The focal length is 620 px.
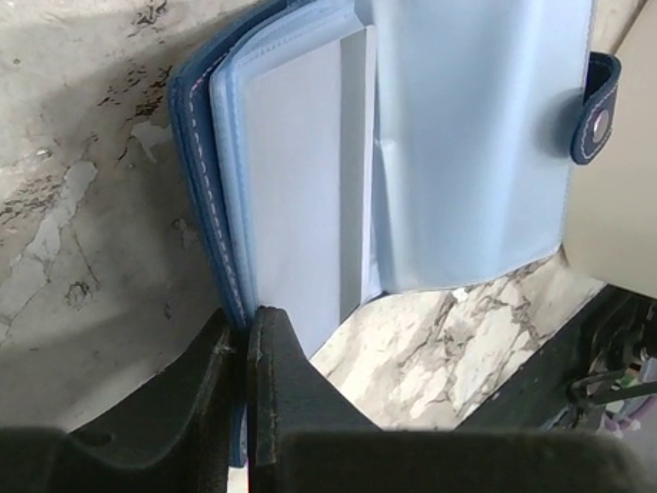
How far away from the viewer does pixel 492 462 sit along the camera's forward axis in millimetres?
34

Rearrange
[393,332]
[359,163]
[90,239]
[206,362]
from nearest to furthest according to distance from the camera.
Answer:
[206,362], [90,239], [359,163], [393,332]

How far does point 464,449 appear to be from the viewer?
0.03 meters

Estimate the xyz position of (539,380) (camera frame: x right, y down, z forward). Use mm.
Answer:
(119, 76, 362)

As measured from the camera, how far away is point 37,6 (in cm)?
11.0

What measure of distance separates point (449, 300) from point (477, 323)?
0.107 feet

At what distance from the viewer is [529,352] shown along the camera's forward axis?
1.109 feet

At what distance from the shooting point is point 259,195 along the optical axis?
137 mm

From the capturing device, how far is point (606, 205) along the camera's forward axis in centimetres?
29.2

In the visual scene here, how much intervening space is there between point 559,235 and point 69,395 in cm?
15.1

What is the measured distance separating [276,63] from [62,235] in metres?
0.06

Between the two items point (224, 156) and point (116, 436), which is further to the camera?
point (224, 156)

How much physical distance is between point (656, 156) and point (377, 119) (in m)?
0.17

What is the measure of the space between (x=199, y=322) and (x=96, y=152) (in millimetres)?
54

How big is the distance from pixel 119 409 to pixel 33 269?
5.3cm

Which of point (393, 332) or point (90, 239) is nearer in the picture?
point (90, 239)

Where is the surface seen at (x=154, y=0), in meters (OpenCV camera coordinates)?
(-0.037, -0.052, 0.127)

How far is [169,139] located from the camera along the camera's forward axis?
13.8 centimetres

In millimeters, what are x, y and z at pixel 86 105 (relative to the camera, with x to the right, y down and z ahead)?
(-49, -29, 122)

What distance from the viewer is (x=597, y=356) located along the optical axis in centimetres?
39.9

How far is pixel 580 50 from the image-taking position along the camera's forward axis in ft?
0.55

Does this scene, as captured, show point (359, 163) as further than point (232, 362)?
Yes

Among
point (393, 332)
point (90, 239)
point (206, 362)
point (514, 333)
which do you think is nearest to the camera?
point (206, 362)
